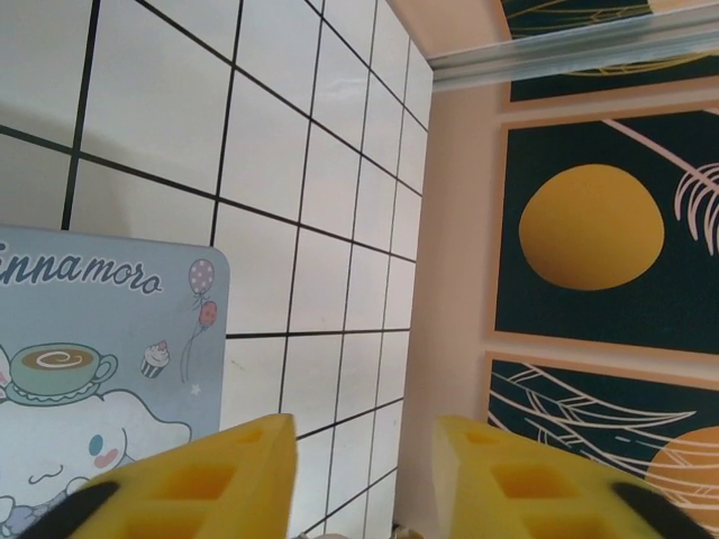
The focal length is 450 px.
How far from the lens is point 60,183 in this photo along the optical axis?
0.23 metres

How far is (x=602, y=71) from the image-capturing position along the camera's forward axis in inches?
24.43

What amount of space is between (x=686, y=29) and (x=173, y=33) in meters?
0.62

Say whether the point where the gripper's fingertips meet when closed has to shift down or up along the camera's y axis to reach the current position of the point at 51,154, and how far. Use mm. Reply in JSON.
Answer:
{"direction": "up", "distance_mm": 94}

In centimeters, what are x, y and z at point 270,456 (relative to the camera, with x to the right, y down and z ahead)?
(-1.4, 3.0, 7.2)

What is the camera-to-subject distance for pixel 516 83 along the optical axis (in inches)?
26.73

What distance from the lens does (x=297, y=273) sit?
1.337ft

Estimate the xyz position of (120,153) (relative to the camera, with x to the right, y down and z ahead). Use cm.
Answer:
(-13.7, -6.9, 25.5)

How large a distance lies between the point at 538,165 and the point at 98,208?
59.1 centimetres

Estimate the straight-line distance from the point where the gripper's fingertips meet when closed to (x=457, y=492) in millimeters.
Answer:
27

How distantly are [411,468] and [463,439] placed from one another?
2.189 ft

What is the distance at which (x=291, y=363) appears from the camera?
0.41 m

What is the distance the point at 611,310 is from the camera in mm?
587

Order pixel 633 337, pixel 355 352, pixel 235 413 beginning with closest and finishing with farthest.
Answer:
pixel 235 413 → pixel 355 352 → pixel 633 337

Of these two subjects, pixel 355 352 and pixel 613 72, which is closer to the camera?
pixel 355 352

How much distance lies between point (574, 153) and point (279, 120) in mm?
457

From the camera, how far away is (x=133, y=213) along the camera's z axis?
263 mm

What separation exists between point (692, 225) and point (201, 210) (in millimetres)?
584

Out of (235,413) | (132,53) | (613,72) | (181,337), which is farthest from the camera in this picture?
(613,72)

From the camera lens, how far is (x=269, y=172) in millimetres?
367

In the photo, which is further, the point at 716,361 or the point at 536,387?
the point at 536,387

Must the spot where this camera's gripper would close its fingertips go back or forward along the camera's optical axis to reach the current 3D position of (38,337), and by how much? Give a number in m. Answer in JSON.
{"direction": "forward", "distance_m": 0.060}

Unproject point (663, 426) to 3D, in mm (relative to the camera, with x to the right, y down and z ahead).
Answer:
(381, 192, 547)

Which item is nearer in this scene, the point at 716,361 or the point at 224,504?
the point at 224,504

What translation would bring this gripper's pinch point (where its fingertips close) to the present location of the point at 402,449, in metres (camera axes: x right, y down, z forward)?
(0.069, 0.242, 0.594)

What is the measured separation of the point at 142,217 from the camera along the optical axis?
0.880 ft

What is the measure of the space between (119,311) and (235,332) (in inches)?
6.57
